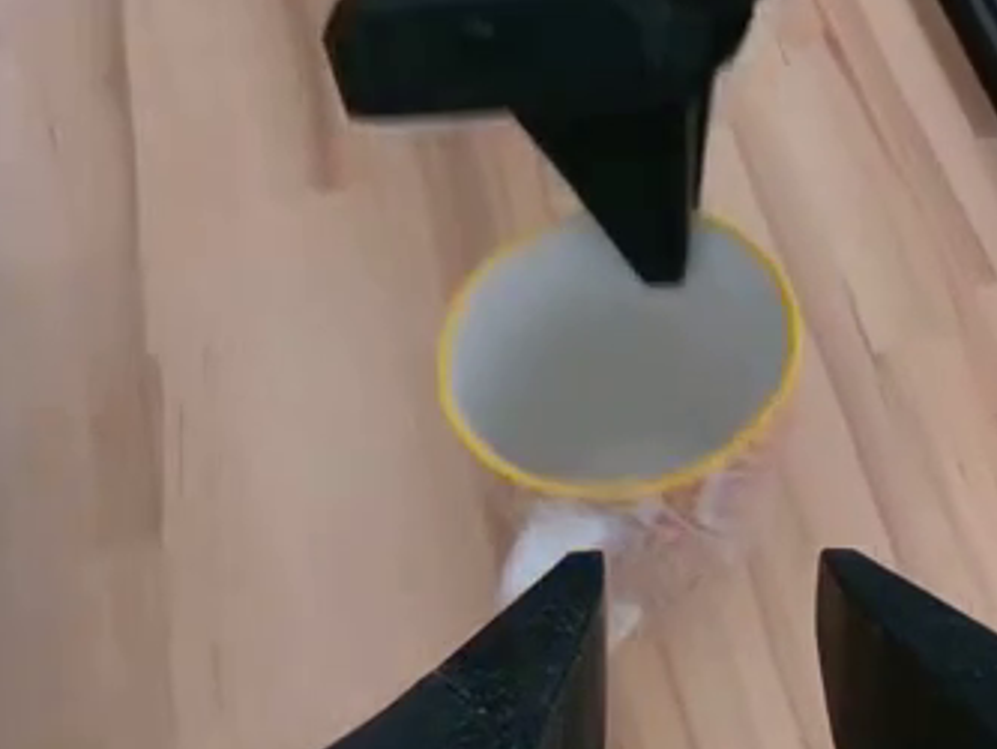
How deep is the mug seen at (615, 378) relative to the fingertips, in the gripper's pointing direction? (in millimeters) About 155 millimeters, forward only.
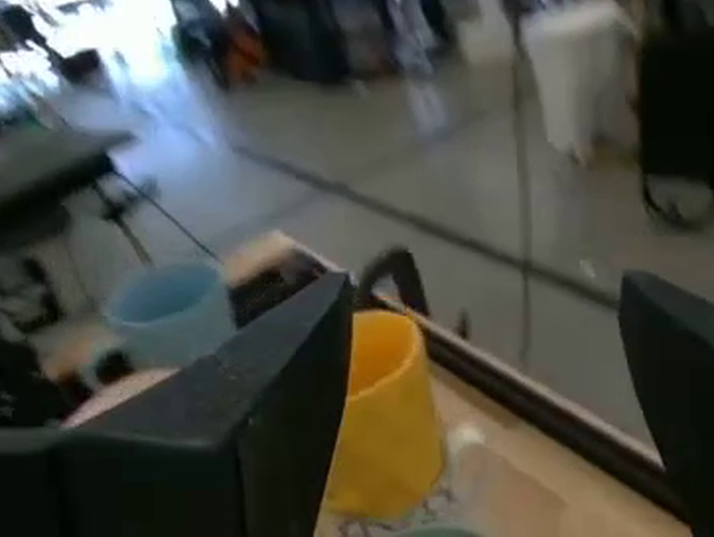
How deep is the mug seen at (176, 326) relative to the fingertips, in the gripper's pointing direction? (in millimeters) About 300 millimeters, forward only.
